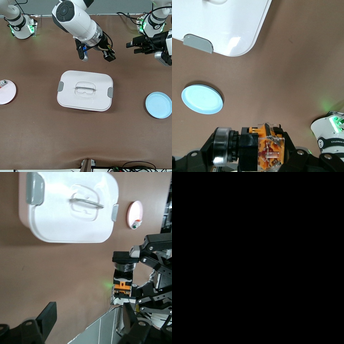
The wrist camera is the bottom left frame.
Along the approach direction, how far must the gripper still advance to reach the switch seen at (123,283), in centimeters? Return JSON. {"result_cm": 4.2}
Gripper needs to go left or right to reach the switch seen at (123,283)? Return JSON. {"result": "right"}
